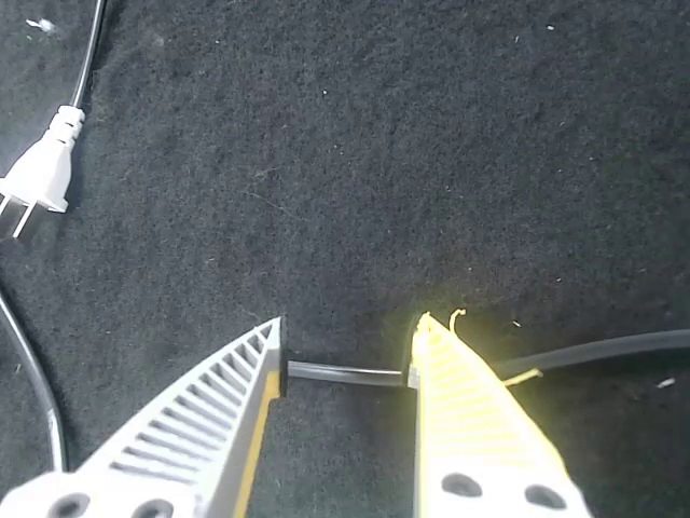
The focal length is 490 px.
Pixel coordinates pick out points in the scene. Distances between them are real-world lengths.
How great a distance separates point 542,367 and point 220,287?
99 mm

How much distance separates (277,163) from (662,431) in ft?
0.435

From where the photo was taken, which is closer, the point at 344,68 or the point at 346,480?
the point at 346,480

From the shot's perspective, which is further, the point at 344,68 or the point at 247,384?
the point at 344,68

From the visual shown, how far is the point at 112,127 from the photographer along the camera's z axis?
18.1 cm

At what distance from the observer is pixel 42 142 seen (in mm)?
177

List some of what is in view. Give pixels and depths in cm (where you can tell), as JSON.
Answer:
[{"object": "loose white two-prong plug", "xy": [38, 183], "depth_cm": 17.0}, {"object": "black cable", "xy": [345, 373]}]

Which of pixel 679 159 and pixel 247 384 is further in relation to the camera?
pixel 679 159

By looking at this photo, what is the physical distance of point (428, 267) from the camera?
14.6 centimetres

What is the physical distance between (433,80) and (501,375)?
0.092 meters

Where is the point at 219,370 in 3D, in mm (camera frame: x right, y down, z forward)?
(-24, 25, 104)

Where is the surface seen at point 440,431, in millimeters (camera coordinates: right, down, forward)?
(19, 32, 87)

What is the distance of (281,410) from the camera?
147 mm

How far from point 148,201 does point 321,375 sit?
0.085 m

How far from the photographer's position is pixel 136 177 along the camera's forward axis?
17.4 centimetres

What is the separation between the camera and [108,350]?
163 mm

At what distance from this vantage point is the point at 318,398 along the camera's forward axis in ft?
0.476

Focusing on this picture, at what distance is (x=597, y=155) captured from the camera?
0.142 metres
